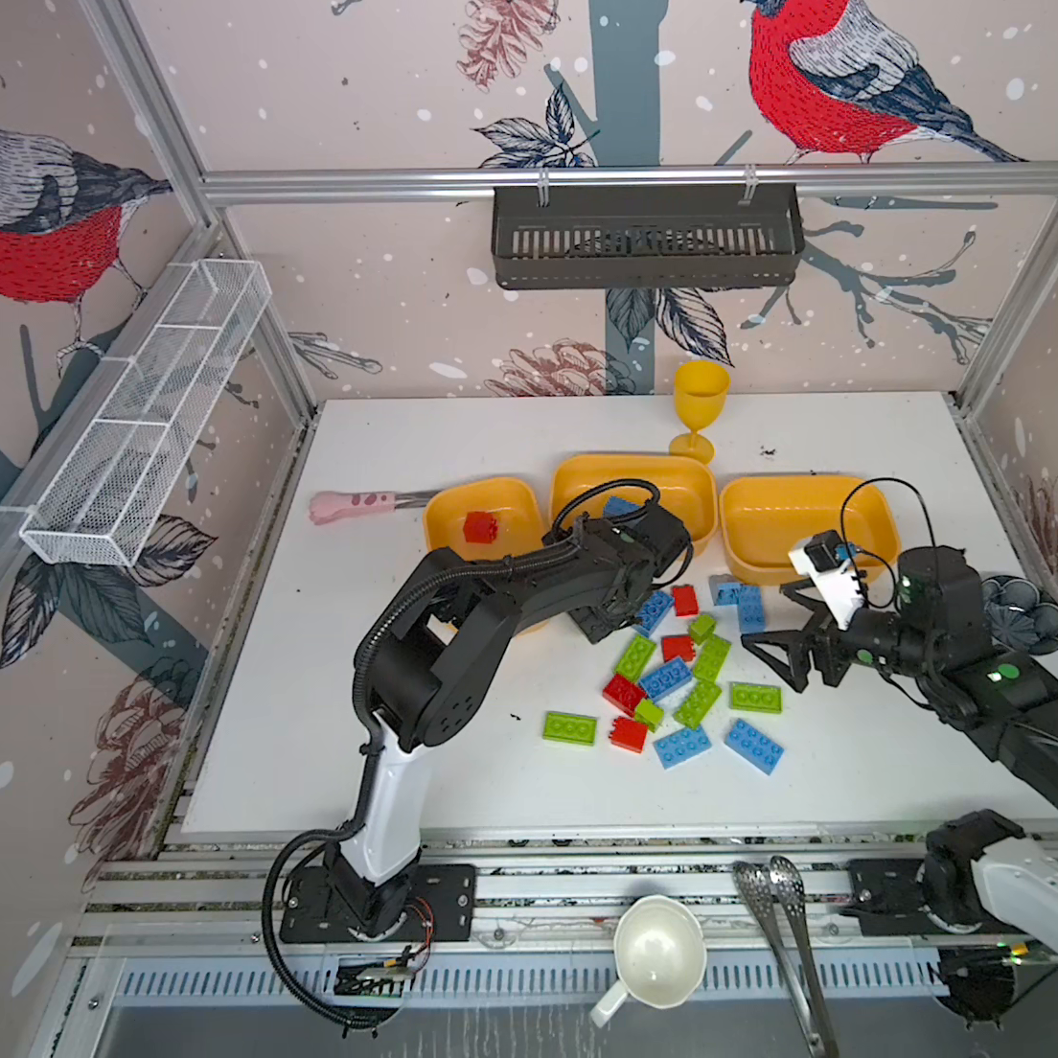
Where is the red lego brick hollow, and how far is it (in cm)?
(626, 695), 88.4 cm
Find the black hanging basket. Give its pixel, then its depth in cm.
(623, 236), 110.0 cm
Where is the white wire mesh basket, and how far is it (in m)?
(175, 374), 0.850 m
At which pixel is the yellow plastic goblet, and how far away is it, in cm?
(700, 387), 107.0 cm
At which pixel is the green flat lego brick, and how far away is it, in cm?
(583, 730), 86.3 cm
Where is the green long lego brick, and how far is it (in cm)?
(692, 709), 87.2 cm
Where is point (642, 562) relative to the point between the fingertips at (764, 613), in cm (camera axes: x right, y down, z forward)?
-14.0, -6.7, -5.9
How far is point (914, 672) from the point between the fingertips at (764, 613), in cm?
17.2
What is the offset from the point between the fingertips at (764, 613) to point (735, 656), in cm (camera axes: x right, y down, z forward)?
-0.3, 9.0, 15.1
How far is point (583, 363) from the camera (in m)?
1.24
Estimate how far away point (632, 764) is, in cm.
84.4
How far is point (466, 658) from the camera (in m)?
0.52
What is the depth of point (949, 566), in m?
0.62
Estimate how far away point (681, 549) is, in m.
0.82
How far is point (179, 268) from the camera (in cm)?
91.8
